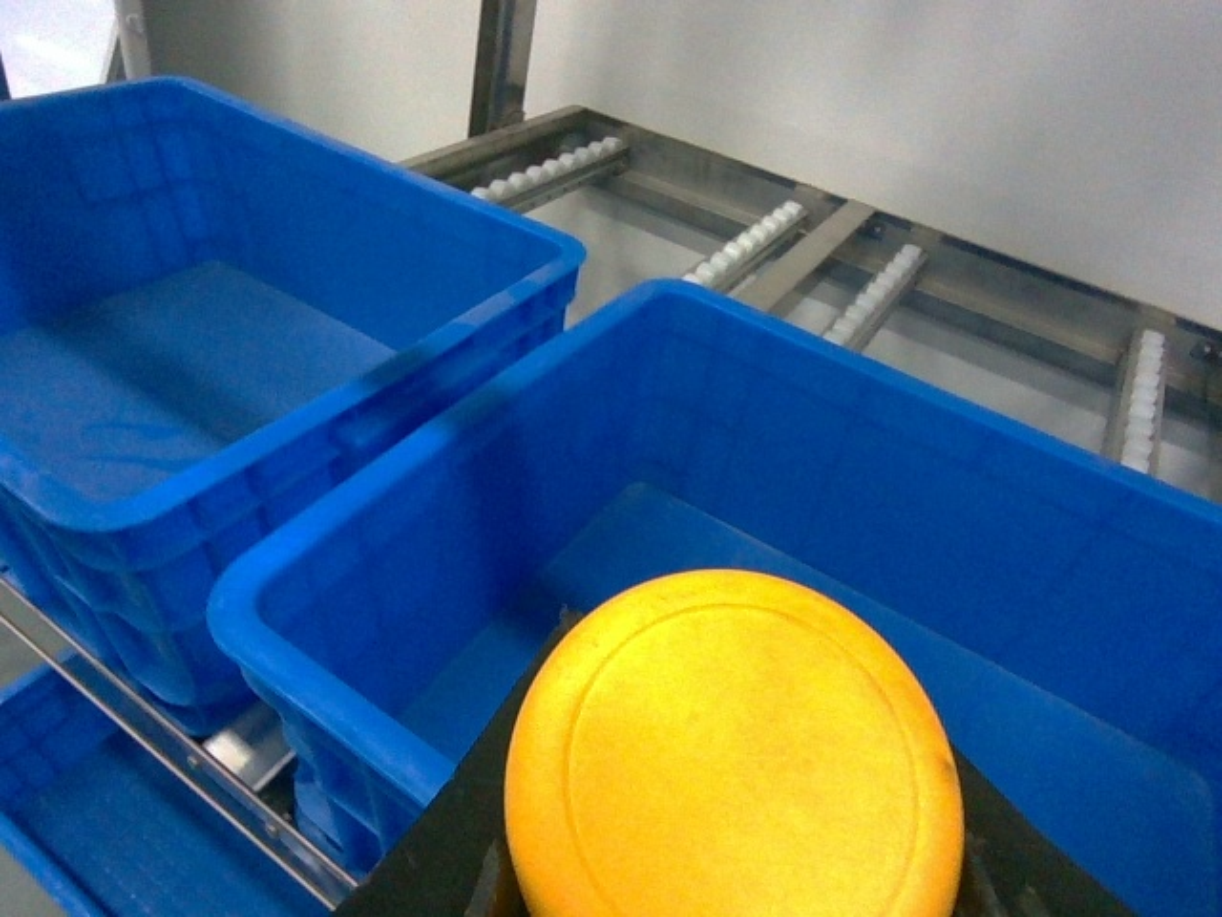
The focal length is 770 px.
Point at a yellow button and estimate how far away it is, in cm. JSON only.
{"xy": [732, 749], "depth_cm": 6.4}
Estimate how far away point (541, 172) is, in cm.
98.6
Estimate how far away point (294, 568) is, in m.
0.28
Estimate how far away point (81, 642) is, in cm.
39.5
